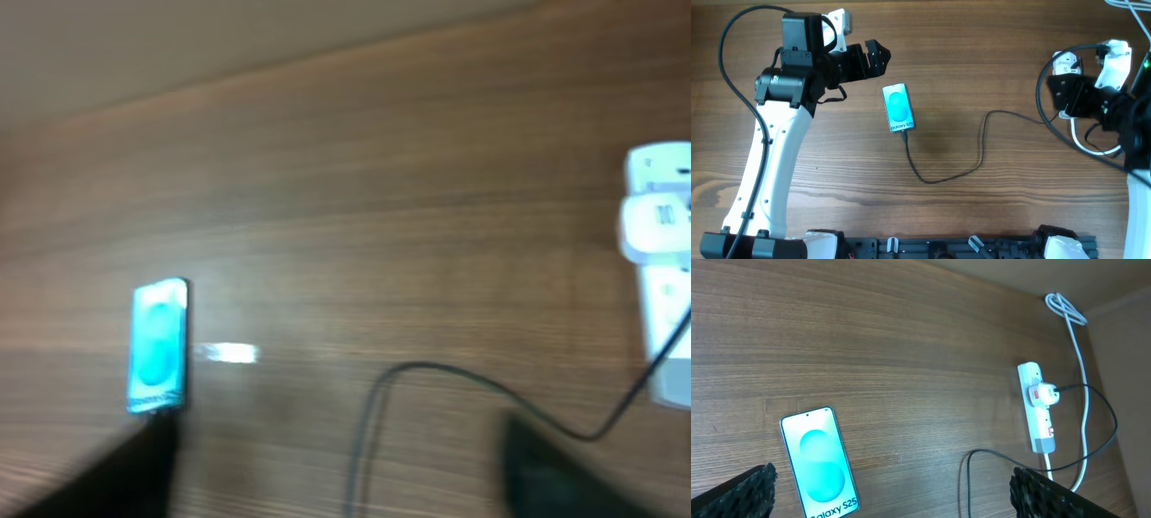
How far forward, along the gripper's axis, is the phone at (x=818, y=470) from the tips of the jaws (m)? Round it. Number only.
0.18
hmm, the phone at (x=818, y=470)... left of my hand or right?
left
